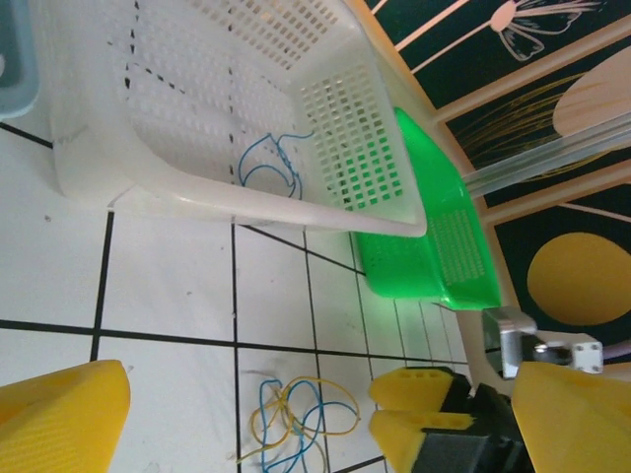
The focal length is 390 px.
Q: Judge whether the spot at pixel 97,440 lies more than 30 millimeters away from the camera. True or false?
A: True
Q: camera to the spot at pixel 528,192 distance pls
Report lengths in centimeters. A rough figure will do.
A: 82 centimeters
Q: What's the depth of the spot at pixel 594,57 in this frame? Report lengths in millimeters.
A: 593 millimeters
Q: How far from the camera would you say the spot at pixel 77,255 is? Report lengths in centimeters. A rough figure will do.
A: 21 centimeters
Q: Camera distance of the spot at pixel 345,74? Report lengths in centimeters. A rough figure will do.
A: 45 centimeters
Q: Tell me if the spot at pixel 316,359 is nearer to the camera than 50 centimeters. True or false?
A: True
